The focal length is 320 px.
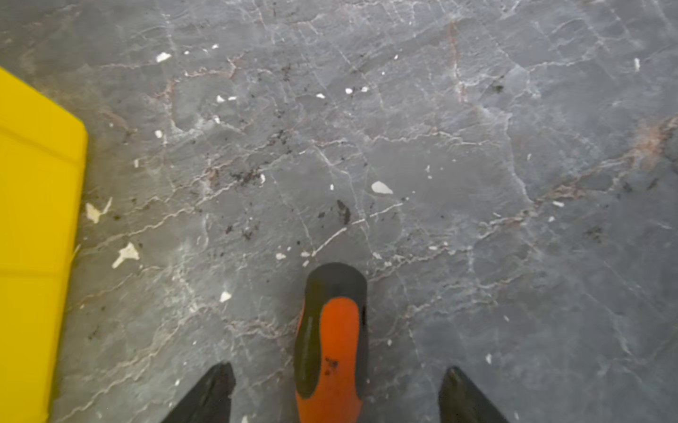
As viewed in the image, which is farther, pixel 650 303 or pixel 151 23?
pixel 151 23

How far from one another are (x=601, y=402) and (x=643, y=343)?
0.028 meters

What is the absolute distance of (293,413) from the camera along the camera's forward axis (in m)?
0.123

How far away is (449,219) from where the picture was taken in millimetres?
136

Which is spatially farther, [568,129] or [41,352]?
[568,129]

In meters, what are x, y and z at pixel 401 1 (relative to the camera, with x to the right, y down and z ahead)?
(0.032, -0.101, 0.158)

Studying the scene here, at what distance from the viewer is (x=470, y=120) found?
0.145 meters

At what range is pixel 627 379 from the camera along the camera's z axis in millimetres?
123

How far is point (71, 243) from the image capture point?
0.429 feet

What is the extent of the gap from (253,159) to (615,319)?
0.161 meters

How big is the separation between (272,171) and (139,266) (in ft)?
0.218

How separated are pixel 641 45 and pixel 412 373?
7.11 inches

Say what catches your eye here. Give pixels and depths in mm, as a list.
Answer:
- screwdriver (330, 404): 104 mm

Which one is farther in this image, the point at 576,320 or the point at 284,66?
the point at 284,66

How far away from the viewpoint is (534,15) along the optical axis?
155 mm

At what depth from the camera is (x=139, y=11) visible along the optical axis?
160 millimetres

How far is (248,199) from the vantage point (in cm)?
13.9

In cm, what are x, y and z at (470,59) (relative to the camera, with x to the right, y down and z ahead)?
(6.4, -7.0, 15.1)
